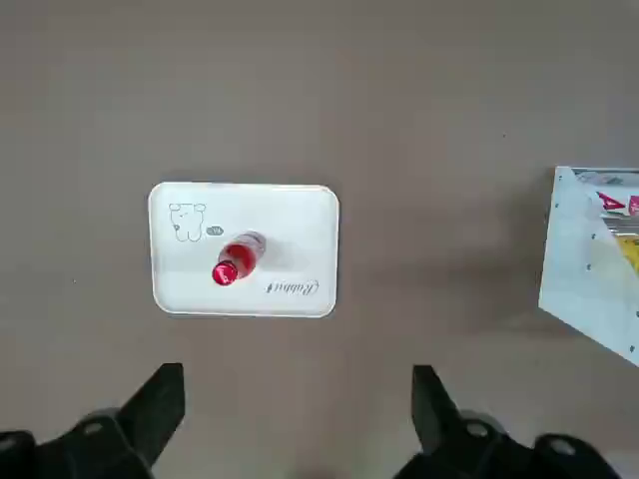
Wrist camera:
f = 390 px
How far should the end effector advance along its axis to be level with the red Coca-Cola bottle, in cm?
Approximately 35 cm
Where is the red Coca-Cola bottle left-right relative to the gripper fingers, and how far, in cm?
Left 10 cm
